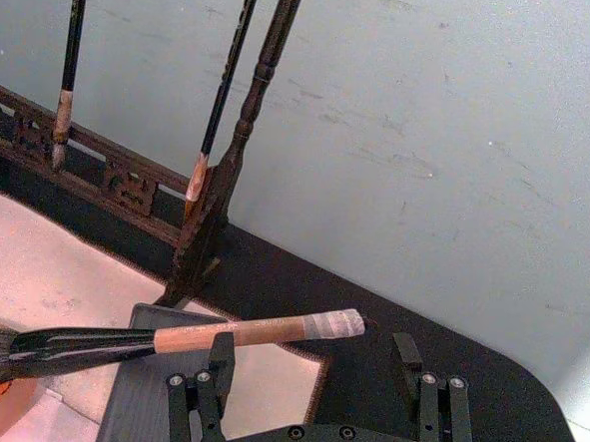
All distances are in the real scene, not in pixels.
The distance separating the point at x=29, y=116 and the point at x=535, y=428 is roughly 523 mm.
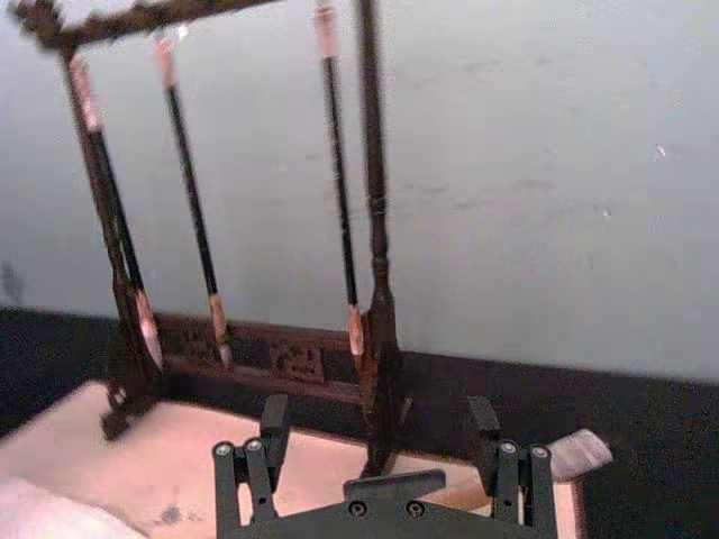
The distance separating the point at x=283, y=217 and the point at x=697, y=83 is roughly 390 mm.
